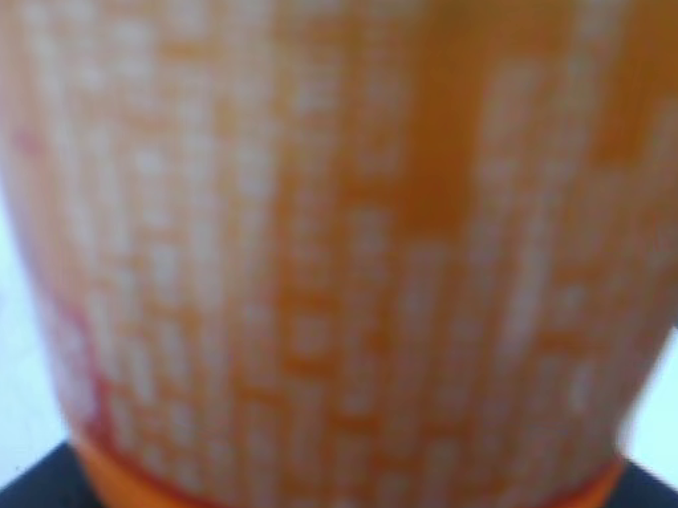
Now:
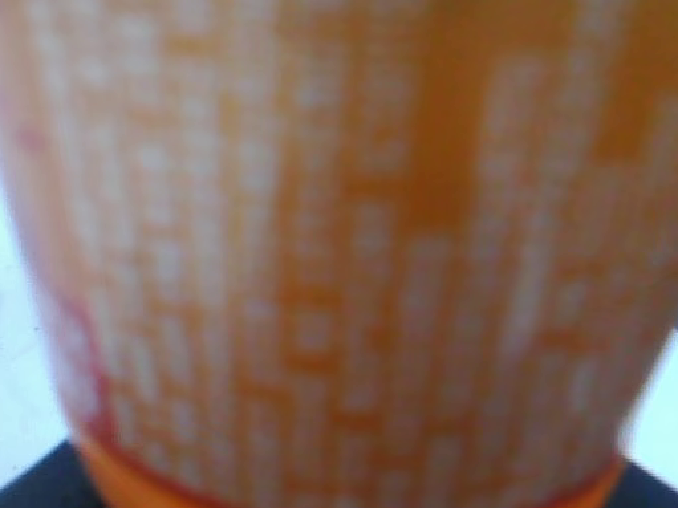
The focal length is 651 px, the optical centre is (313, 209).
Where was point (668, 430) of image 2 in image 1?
[668, 428]
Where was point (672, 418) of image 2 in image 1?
[672, 416]
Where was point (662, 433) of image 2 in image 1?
[663, 431]
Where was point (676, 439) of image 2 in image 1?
[676, 437]
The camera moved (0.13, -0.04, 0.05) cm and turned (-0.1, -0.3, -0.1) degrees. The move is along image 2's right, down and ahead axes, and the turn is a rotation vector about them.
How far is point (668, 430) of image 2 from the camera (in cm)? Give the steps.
In image 1: (668, 428)
Lens distortion: small
With the camera's turn undone = (668, 428) rotated by (0.1, 0.3, 0.1) degrees = (672, 428)
Parallax in x = 672 - 668 = 4 px, too small to triangulate
Estimated depth ≈ 17.6 cm
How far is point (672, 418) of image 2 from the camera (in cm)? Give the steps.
In image 1: (672, 416)
Lens distortion: small
With the camera's turn undone = (672, 416) rotated by (0.1, 0.3, 0.1) degrees = (676, 416)
Parallax in x = 676 - 672 = 4 px, too small to triangulate
Estimated depth ≈ 17.9 cm
